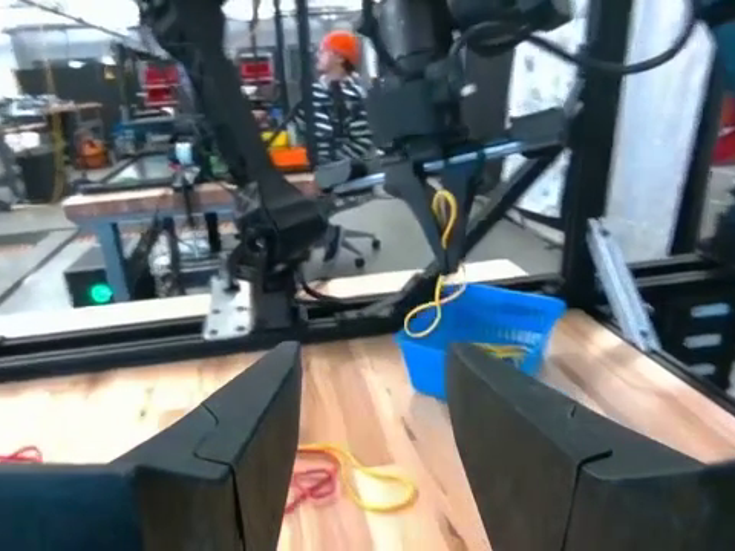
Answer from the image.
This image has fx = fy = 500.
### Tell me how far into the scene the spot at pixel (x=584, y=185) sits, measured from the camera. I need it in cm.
56.3 centimetres

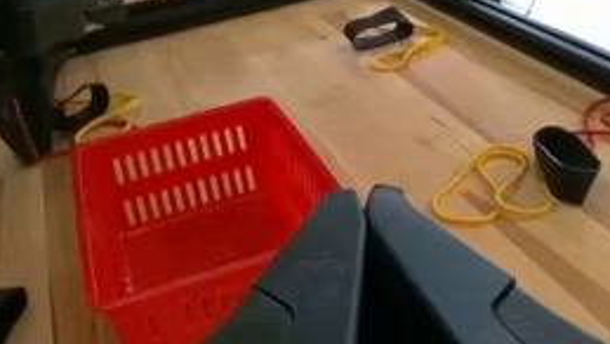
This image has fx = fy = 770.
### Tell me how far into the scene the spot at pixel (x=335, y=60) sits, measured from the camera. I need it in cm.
62.4 centimetres

